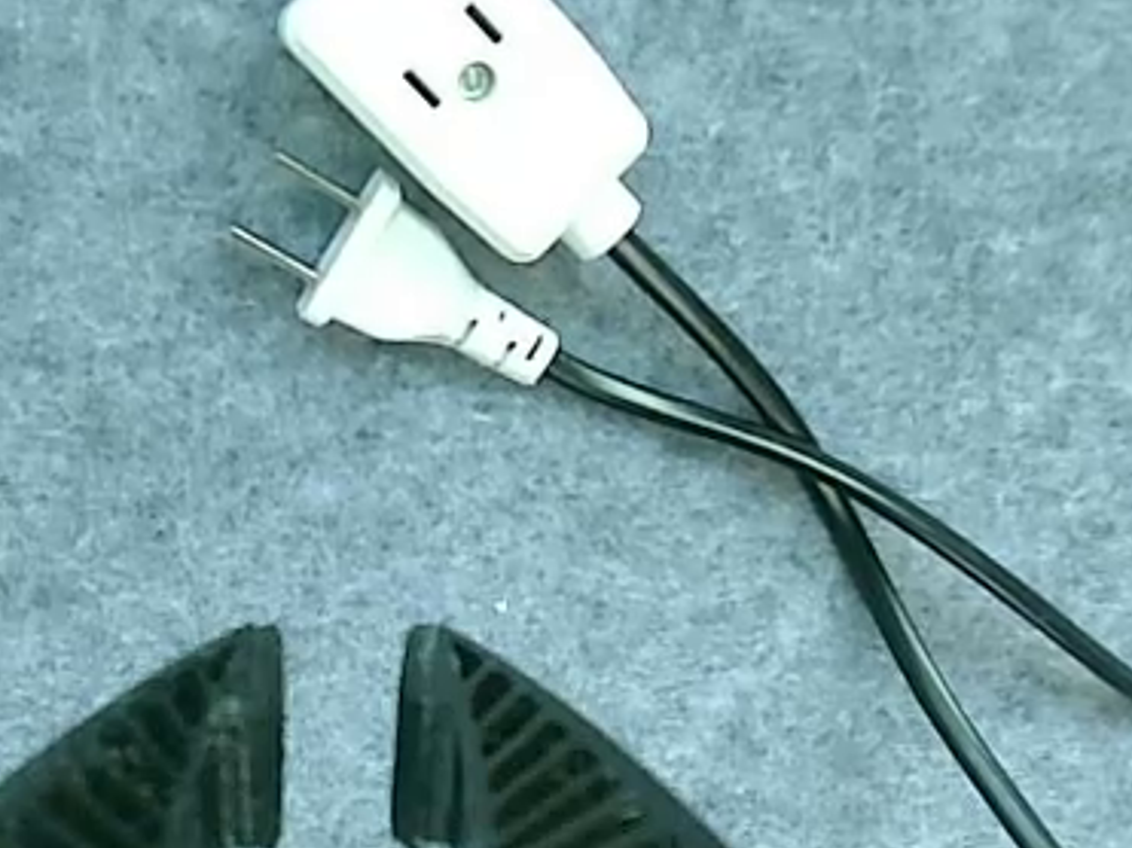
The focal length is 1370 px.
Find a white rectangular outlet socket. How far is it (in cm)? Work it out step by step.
Pixel: (425, 25)
Endpoints: (405, 167), (561, 12)
Span in pixels = sqrt((561 - 405)^2 + (167 - 12)^2) = 220 px
True span: about 3.0 cm
Depth = focal length * true span / span in pixels = 1370 * 3.0 / 220 = 18.7 cm
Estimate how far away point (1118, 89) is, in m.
0.216
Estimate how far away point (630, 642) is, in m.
0.233
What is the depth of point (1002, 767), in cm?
22.1
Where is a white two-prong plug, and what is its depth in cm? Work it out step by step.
Pixel: (392, 282)
Endpoints: (349, 329), (440, 233)
Span in pixels = sqrt((440 - 349)^2 + (329 - 233)^2) = 132 px
True span: about 1.9 cm
Depth = focal length * true span / span in pixels = 1370 * 1.9 / 132 = 19.7 cm
